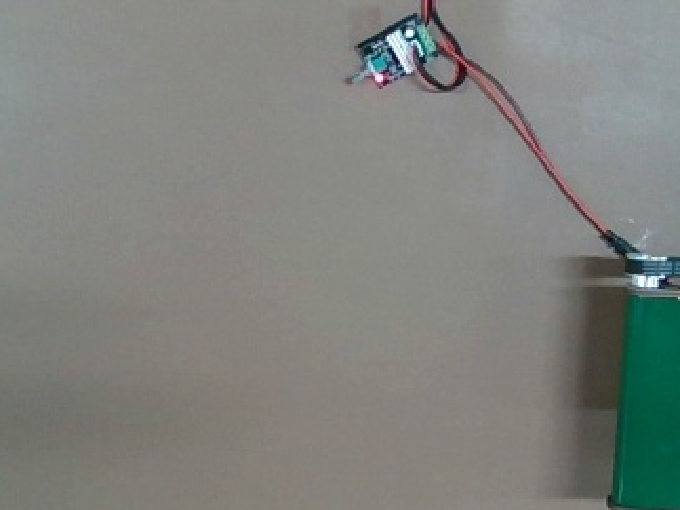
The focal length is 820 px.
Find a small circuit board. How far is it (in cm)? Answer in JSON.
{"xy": [390, 55], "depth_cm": 58.1}
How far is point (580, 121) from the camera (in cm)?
60.2
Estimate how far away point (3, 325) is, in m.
0.60
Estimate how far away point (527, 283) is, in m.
0.61
